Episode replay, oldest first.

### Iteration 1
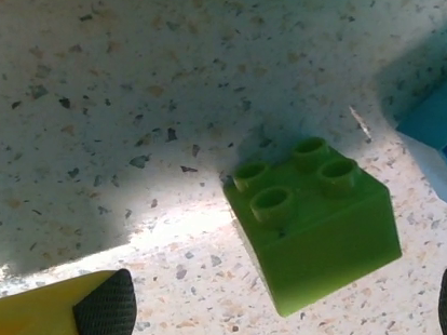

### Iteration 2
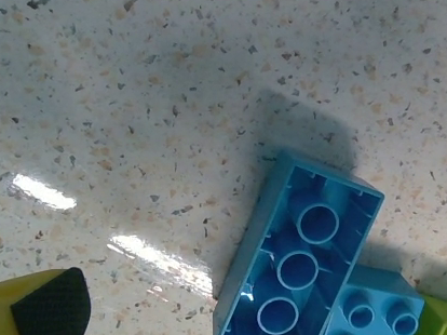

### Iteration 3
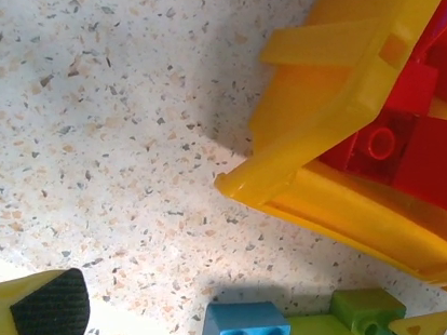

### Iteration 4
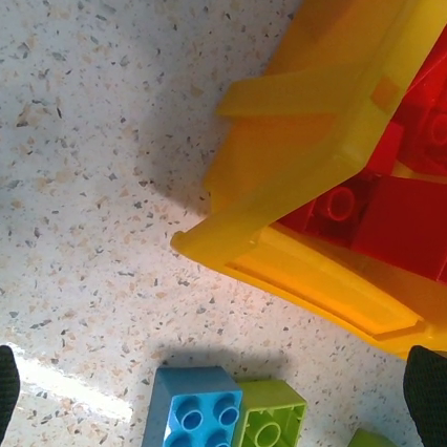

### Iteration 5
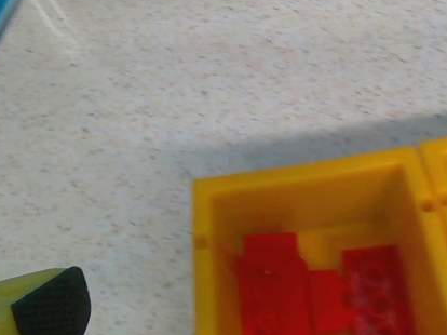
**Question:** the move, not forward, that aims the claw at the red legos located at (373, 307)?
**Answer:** Right: 4.9 cm and down: 11.8 cm

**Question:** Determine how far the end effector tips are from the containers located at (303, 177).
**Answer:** 13.1 cm

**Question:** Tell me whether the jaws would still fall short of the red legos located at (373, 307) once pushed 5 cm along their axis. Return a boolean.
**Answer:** True

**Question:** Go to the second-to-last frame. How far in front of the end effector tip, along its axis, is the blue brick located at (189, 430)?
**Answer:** 3.2 cm

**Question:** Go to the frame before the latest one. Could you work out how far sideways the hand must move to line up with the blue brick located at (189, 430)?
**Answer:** Left: 0.8 cm

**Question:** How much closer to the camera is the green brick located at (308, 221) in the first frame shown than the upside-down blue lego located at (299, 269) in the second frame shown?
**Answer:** 4.6 cm

